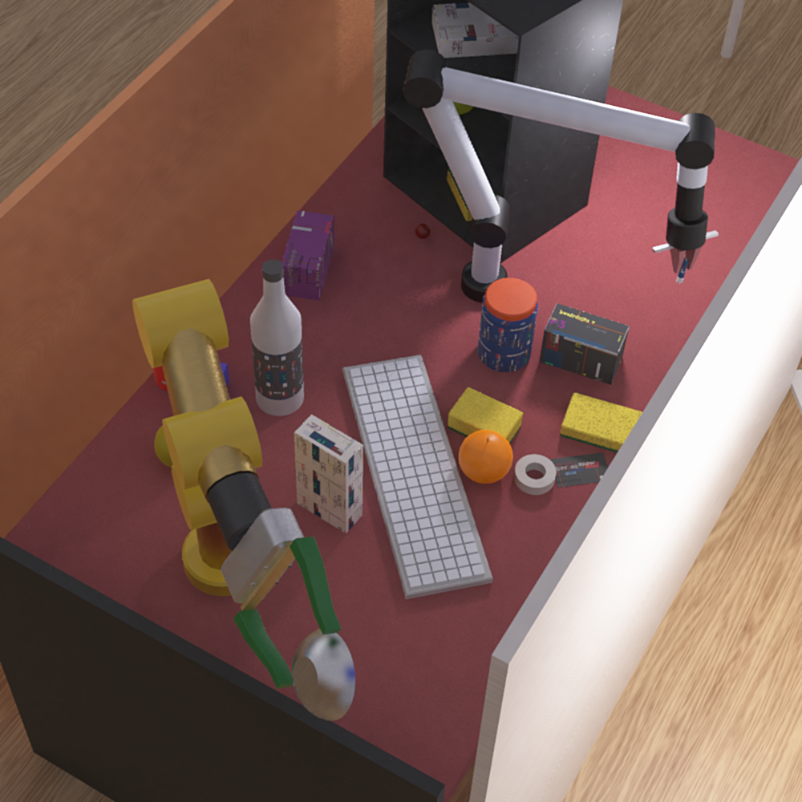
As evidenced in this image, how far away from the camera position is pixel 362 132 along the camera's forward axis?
3330 mm

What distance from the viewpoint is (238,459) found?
6.054ft

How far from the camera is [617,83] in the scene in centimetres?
385.1

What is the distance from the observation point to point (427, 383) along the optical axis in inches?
95.94

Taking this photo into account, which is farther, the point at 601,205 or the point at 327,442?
the point at 601,205

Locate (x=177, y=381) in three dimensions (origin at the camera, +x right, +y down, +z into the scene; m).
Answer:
(-0.277, -0.024, 1.897)

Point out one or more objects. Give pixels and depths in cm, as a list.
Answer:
- bowl (324, 675): 169.7 cm
- card (580, 469): 235.7 cm

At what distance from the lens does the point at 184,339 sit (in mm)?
1913

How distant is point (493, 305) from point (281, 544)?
0.751 m

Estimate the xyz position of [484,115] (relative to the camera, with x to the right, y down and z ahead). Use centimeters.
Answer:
(14.2, -48.6, 260.6)

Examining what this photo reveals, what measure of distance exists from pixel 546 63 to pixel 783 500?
1168 millimetres

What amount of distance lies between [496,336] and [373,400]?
218 millimetres

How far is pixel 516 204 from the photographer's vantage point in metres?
2.534

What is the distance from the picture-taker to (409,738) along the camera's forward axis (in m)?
2.072

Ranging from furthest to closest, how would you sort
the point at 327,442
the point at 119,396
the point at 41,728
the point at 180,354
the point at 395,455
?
1. the point at 119,396
2. the point at 41,728
3. the point at 395,455
4. the point at 327,442
5. the point at 180,354

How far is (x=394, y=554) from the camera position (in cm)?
224.2

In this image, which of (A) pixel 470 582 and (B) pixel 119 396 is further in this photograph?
(B) pixel 119 396

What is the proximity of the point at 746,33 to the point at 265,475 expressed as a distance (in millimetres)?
2264
